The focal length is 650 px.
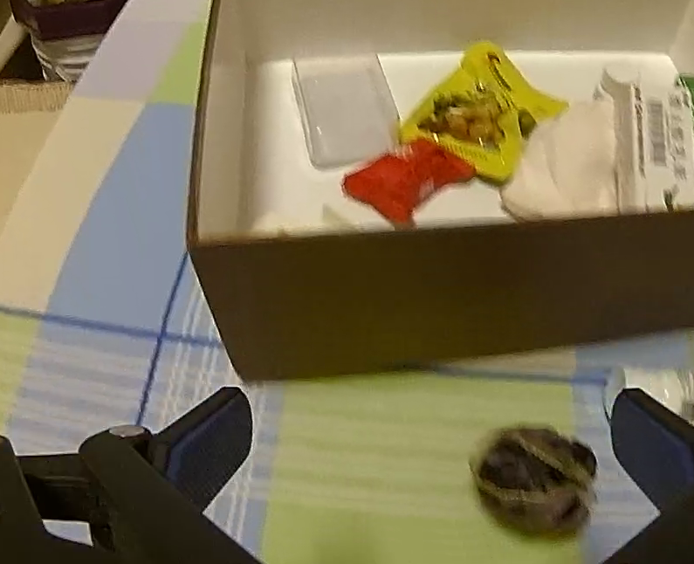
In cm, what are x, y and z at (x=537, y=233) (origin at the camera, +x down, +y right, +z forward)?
(-1.8, 6.9, 23.0)

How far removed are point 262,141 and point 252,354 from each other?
164 millimetres

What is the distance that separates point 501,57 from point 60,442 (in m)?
0.371

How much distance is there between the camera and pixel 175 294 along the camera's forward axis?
0.351 metres

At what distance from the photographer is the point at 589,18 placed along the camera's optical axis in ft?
1.397

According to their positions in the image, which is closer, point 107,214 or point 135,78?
point 107,214

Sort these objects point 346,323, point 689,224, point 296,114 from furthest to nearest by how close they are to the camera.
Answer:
point 296,114 → point 346,323 → point 689,224

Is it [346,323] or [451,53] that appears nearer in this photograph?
[346,323]

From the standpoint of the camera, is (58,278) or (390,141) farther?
(390,141)

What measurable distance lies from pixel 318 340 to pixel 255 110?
7.84 inches

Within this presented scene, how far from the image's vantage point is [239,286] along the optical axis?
0.807 ft

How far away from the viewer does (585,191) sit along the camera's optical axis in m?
0.349

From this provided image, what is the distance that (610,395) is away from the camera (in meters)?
0.312

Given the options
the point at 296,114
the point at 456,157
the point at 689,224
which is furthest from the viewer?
the point at 296,114

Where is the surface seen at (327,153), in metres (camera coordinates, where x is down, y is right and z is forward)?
(-0.079, -0.013, 0.398)

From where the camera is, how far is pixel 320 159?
39.6 centimetres

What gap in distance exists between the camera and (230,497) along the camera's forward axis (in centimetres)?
29.3

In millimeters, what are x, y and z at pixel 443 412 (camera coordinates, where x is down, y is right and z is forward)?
(65, 46, 315)

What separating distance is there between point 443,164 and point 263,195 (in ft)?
0.354

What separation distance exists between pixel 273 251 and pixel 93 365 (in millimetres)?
158

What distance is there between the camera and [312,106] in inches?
16.54

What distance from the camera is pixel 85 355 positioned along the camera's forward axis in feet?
1.084

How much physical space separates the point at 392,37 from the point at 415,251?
0.843 ft
